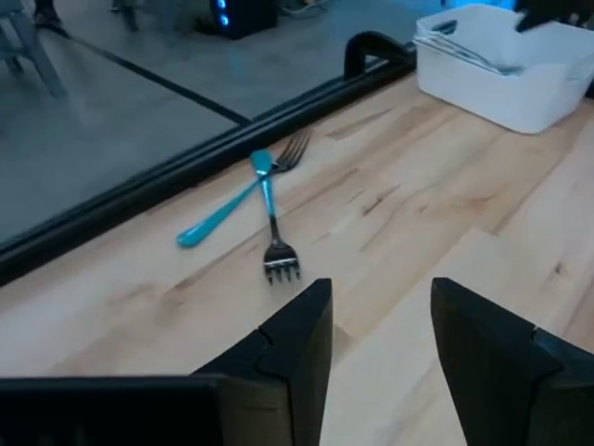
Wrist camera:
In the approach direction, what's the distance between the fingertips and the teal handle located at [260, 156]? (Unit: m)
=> 0.316 meters more.
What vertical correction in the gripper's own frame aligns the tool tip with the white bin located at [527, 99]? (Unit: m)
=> It's 0.038 meters up.
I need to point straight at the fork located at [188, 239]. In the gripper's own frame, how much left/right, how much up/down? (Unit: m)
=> The gripper should go 0.140 meters left and 0.066 meters down.
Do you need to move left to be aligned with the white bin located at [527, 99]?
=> nope
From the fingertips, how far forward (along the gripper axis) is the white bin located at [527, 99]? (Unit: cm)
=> Approx. 35.2 centimeters.
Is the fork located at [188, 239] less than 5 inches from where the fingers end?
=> nope
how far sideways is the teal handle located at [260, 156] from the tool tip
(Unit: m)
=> From here, 0.099 meters left.
